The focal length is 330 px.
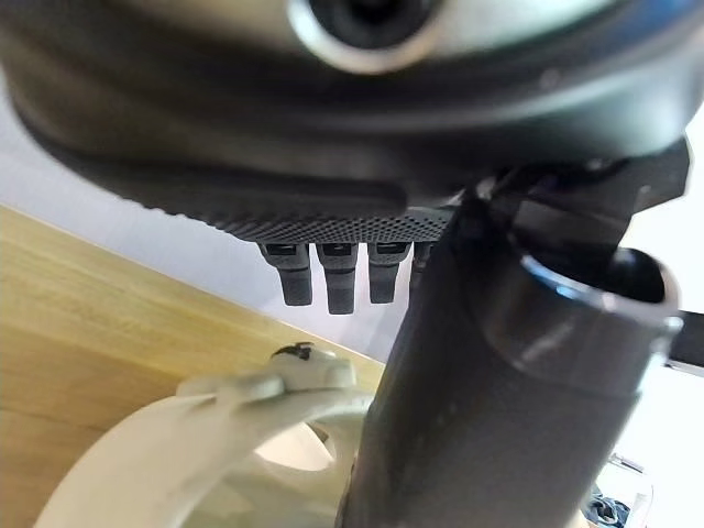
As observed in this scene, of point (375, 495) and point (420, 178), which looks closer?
point (420, 178)

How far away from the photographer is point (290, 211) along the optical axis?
2.58 inches

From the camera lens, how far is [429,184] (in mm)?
56

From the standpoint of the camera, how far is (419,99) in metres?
0.045

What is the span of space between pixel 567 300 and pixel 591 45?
0.032 meters

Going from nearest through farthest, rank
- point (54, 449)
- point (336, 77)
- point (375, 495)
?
point (336, 77) < point (375, 495) < point (54, 449)

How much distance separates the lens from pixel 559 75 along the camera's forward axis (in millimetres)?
42

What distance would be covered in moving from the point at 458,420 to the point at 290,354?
74 millimetres

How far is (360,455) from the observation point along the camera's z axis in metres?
0.088

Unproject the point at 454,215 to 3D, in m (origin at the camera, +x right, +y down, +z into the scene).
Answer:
(0.017, -0.012, 0.066)

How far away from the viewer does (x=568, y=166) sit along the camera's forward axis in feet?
0.172

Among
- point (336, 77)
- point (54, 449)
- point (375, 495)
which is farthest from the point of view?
point (54, 449)

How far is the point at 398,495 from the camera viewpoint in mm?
75

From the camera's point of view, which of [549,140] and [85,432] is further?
[85,432]

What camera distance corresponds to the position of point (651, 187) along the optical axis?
54 millimetres

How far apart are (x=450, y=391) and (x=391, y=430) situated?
0.020 m

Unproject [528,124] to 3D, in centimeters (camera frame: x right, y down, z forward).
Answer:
(2.2, -2.1, 4.6)

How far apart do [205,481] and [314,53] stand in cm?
10.8

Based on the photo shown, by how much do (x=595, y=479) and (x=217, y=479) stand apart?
0.309 feet

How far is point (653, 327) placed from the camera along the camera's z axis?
4.9 cm

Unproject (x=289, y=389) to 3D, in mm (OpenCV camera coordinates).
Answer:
(-26, 37, 111)

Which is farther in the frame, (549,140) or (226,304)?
(226,304)

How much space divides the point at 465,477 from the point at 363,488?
3.2cm
